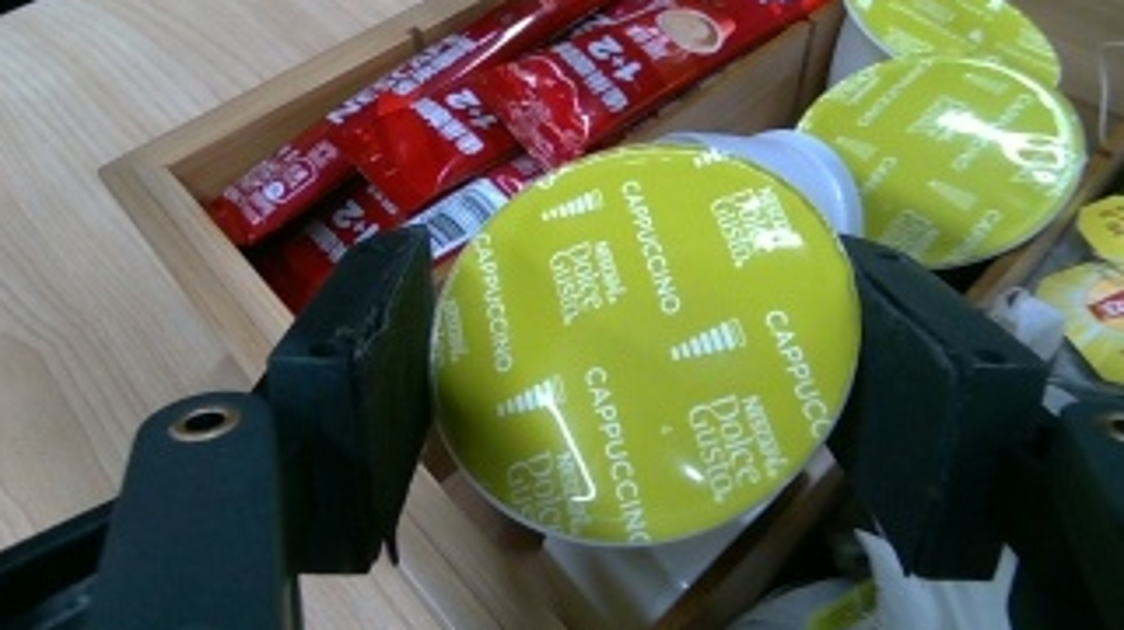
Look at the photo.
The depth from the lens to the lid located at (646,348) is 3.1 in.
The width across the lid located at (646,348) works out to 1.8 in.
